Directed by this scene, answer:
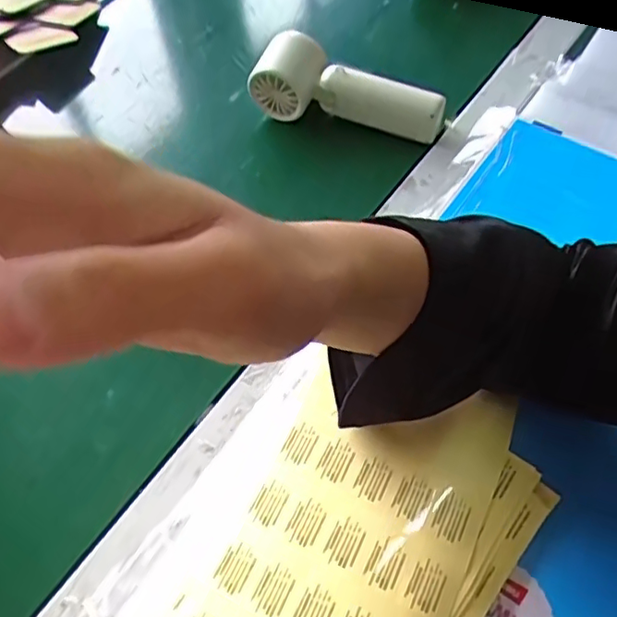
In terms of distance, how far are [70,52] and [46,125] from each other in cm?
7.7

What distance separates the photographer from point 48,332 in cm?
10.1

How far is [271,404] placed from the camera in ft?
1.247

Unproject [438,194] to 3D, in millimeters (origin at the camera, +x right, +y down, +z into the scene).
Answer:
(104, -92, 467)

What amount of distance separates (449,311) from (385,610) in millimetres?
158

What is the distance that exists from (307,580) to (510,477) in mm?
126

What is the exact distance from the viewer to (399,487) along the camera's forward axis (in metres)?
0.318

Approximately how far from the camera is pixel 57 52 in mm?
583

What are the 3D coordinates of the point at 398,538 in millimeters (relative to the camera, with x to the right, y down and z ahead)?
(47, 121, 305)

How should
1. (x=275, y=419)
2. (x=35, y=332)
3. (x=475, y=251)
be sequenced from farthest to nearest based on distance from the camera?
(x=275, y=419), (x=475, y=251), (x=35, y=332)

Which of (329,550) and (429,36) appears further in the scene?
(429,36)

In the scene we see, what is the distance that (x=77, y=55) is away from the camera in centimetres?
58.9

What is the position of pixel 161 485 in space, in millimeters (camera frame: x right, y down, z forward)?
(-91, 109, 358)

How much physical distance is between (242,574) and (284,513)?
0.120ft

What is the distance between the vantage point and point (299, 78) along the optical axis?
485 mm

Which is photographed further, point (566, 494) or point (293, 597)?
point (566, 494)

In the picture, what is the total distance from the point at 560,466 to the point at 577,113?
32.7 cm

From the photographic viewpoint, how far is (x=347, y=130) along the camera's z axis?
51.9 cm

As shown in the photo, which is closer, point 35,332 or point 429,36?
point 35,332

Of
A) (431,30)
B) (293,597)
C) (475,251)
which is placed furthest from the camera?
(431,30)

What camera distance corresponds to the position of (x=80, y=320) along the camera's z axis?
0.337 feet

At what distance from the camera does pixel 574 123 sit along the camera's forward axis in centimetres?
54.1

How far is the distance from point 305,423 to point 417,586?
10.4cm
